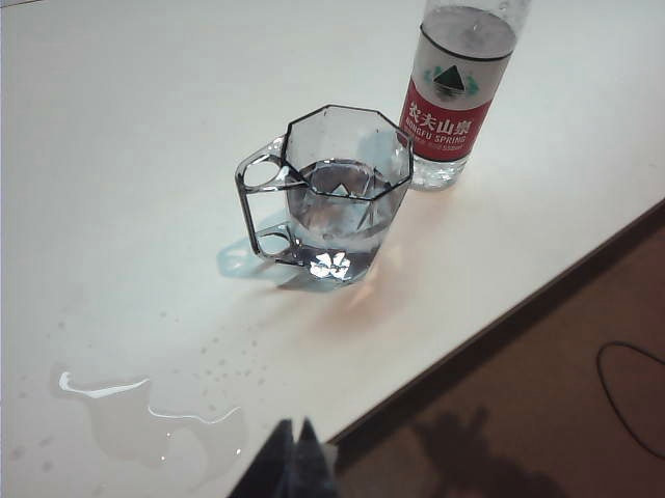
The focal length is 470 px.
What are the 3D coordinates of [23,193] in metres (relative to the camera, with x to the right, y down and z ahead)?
(-0.247, -0.044, 0.368)

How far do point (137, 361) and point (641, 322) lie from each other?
1134 millimetres

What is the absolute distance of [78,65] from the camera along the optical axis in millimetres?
462

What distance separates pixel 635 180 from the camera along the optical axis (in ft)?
1.455

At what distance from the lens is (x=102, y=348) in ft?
0.995

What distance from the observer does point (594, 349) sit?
1.029 meters

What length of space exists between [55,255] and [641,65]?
25.35 inches

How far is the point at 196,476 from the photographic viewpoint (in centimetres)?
26.7

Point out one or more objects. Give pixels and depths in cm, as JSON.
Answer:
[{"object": "bottle", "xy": [454, 98], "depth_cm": 33.7}, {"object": "mug", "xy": [339, 197], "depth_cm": 26.6}]

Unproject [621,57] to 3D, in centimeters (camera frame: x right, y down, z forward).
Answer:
(33.6, -23.1, 56.7)

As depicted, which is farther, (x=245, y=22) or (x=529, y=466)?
(x=529, y=466)

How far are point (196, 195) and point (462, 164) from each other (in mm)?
223

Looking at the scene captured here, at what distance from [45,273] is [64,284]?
0.72 inches

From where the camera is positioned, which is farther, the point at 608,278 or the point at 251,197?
the point at 608,278

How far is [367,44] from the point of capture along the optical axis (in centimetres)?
53.0

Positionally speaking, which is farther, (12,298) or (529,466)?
(529,466)

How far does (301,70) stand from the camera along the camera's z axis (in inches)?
19.36

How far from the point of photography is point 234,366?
0.304 m
